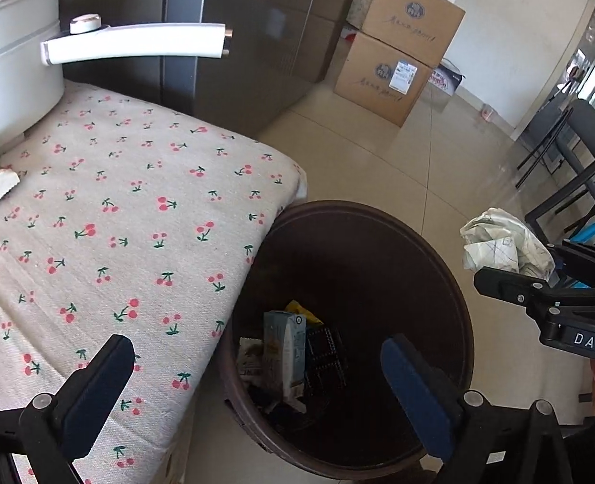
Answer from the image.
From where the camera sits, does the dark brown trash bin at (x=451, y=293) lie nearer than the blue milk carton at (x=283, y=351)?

Yes.

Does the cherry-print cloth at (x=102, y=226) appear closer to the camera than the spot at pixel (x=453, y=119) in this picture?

Yes.

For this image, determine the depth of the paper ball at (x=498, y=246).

17 cm.

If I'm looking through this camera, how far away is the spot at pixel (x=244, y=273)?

20 cm.

